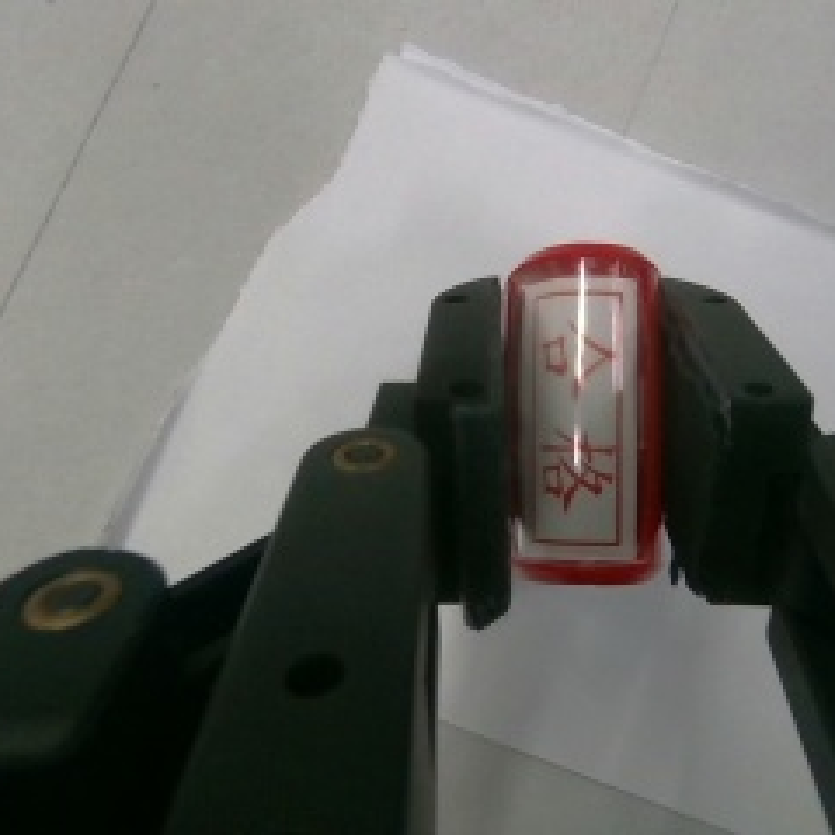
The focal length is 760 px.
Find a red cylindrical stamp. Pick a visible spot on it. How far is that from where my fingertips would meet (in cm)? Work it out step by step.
Where the fingertips would meet: at (558, 385), depth: about 10.8 cm
Red cylindrical stamp: at (582, 287), depth: about 9.9 cm
Ahead = object depth - fingertip depth = 9.9 - 10.8 = -0.9 cm
Right of the fingertips: about 0.3 cm
Down from the fingertips: about -1.2 cm
Total distance = sqrt(ahead^2 + right^2 + down^2) = sqrt((-0.9)^2 + 0.3^2 + (-1.2)^2) = 1.5 cm
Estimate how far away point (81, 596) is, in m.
0.063
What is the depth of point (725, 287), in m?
0.139
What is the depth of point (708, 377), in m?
0.087
